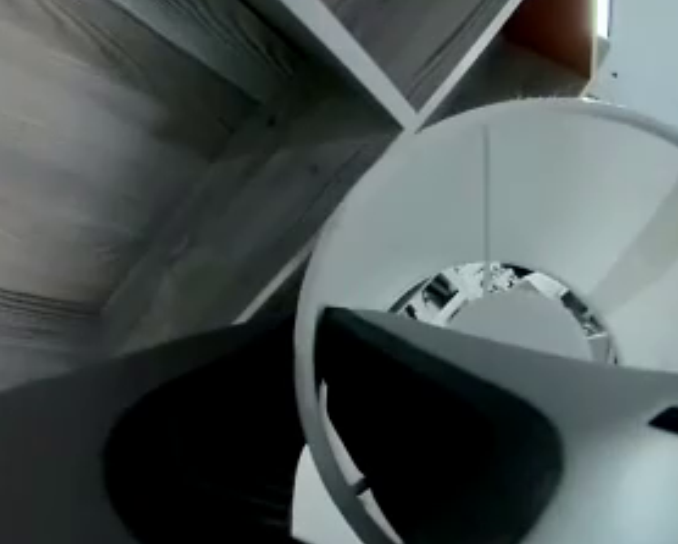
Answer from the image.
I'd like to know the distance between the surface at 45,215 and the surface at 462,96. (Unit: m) The estimated distance from the surface at 462,96 to the surface at 45,215 is 0.495 meters.
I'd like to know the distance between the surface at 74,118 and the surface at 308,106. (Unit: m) The estimated distance from the surface at 308,106 to the surface at 74,118 is 0.176 meters.
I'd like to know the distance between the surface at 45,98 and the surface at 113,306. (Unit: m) The estimated distance from the surface at 113,306 to the surface at 45,98 is 0.236 meters.
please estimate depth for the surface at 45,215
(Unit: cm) The range from the camera to the surface at 45,215 is 25.1 centimeters.
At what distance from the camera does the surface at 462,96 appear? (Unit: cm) The distance between the lens and the surface at 462,96 is 44.5 centimeters.
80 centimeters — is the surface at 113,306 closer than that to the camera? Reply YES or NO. YES
